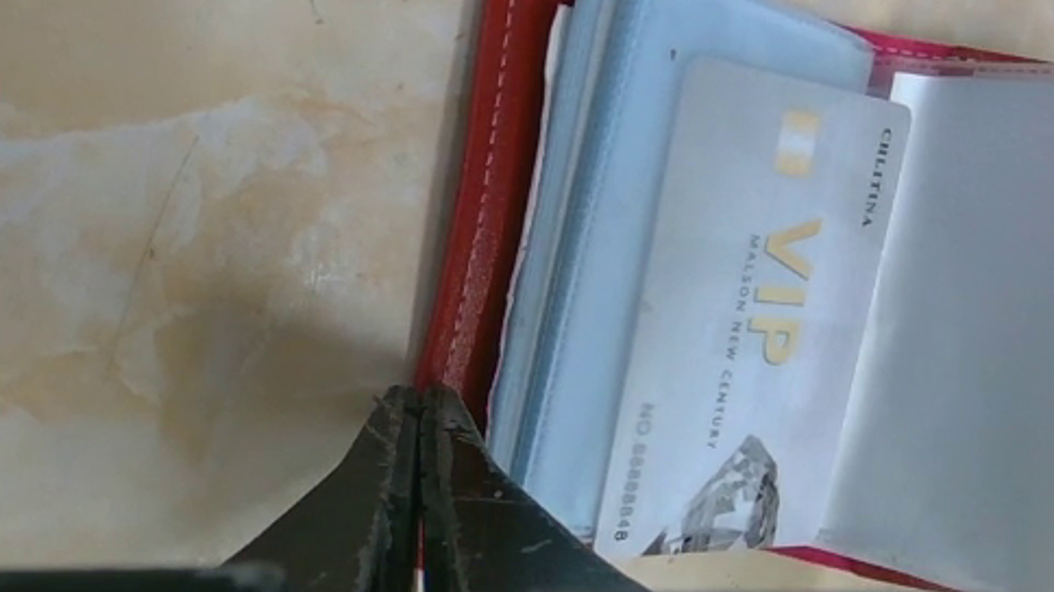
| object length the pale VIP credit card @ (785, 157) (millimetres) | 83 |
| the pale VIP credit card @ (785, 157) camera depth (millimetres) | 158 |
